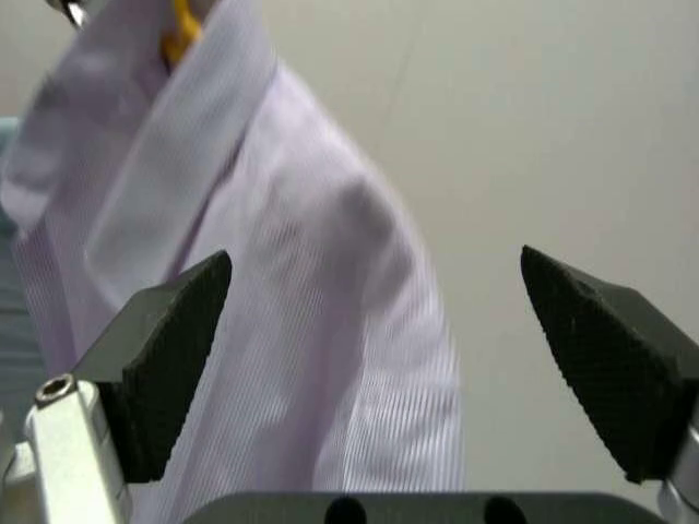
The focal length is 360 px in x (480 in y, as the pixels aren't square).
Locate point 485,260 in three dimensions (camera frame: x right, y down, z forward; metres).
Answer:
(0.231, -0.006, 0.588)

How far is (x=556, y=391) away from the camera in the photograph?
53.8 centimetres

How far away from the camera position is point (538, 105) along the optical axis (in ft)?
1.755

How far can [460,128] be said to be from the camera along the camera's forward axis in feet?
1.957

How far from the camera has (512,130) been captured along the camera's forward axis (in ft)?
1.826

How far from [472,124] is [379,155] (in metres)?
0.175

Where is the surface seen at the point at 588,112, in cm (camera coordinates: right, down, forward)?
(34.8, -16.4, 50.5)

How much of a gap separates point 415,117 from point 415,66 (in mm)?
65

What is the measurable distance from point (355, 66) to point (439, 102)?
16.6cm

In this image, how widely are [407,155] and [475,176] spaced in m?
0.121

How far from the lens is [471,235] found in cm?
59.5

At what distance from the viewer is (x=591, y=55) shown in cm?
50.9

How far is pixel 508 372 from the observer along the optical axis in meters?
0.554

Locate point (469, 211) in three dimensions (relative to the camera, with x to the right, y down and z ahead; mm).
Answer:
(207, -68, 597)

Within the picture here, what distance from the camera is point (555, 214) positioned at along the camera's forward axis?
535mm

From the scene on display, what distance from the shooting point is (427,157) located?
0.623m

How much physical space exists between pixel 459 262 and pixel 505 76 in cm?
23.3

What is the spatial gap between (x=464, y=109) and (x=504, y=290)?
23.3cm
